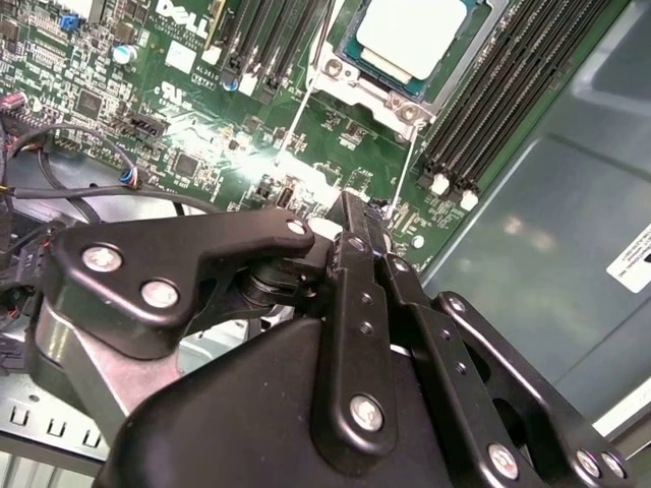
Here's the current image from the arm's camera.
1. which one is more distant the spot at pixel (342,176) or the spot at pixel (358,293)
the spot at pixel (342,176)
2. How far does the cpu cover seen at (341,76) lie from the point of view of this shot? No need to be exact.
0.21 metres
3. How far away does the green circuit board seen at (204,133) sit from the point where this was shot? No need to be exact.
0.22 metres
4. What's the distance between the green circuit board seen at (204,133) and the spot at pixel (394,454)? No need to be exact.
0.20 metres
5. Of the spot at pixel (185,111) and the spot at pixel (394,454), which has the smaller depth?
the spot at pixel (394,454)
